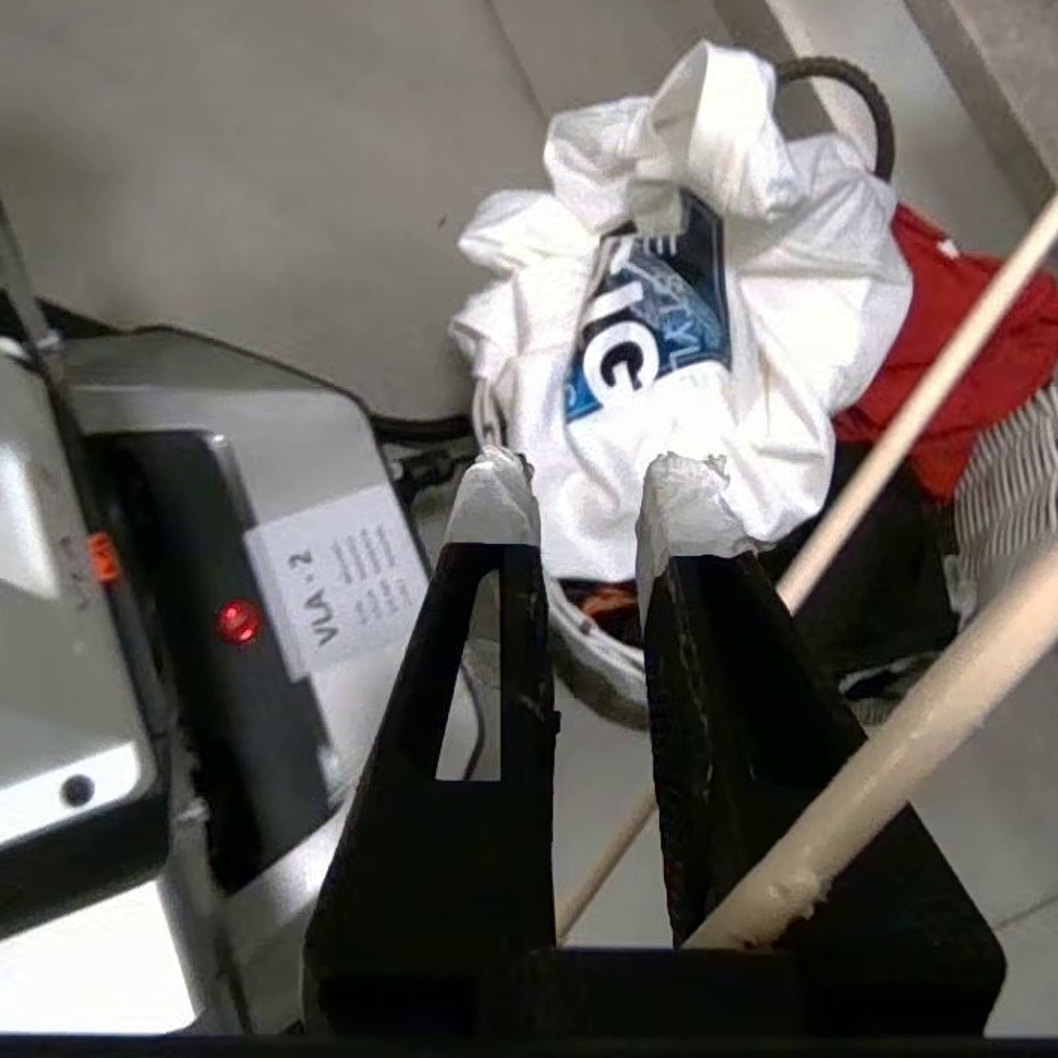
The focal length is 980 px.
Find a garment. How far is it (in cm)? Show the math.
Position in the image: (678, 328)
Edges: (590, 107), (789, 529)
Size in pixels = √((789 - 590)² + (529 - 107)²) = 467 px
Actual size ≈ 26.4 cm
Depth = focal length · actual size / size in pixels = 980 · 26.4 / 467 = 55.4 cm
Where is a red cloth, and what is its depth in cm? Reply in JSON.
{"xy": [1012, 370], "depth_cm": 57.6}
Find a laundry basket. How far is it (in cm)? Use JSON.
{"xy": [1012, 505], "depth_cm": 62.8}
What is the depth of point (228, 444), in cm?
63.8
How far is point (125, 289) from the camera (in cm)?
92.7
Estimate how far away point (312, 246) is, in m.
0.96
